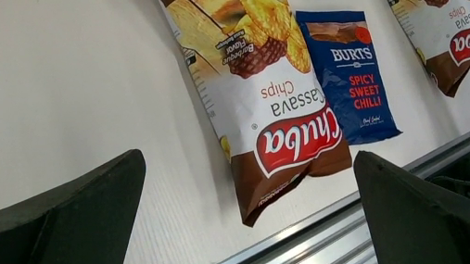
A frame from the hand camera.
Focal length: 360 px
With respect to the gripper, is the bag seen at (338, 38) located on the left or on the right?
right
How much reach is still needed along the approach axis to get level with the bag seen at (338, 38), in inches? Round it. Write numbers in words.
thirteen inches
